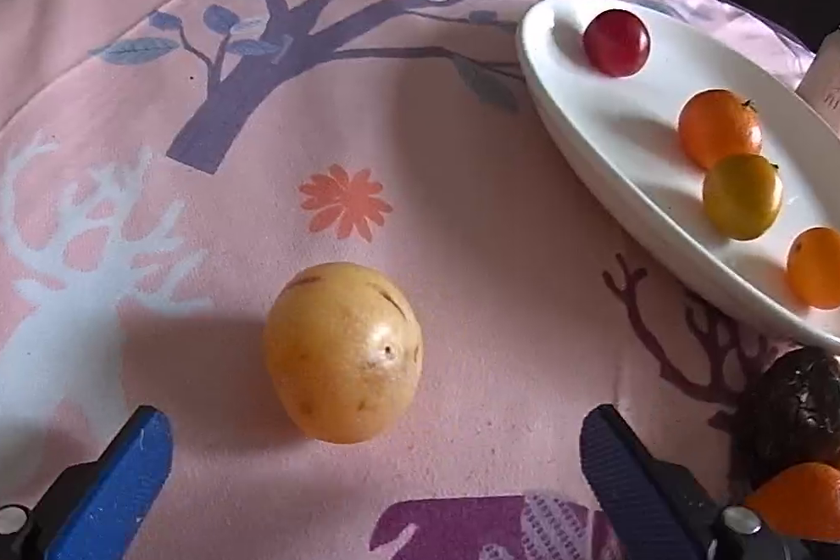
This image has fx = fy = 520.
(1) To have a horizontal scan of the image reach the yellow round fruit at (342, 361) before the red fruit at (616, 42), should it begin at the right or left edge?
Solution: left
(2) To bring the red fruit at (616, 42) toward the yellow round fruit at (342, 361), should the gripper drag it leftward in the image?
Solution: yes
